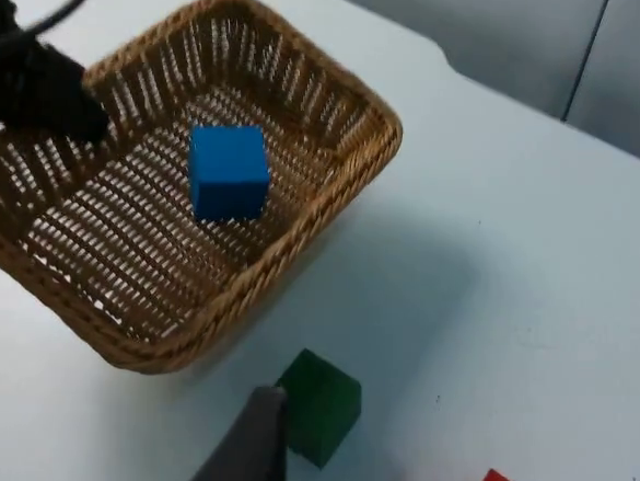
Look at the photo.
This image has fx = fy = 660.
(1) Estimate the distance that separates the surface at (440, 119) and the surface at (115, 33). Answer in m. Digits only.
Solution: 0.377
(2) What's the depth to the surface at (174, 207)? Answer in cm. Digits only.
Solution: 51.8
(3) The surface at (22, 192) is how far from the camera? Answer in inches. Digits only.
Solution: 18.6
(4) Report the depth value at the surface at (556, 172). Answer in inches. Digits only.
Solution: 24.9
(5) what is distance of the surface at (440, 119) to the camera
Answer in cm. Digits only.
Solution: 67.6
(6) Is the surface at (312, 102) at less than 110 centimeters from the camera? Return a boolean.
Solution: True
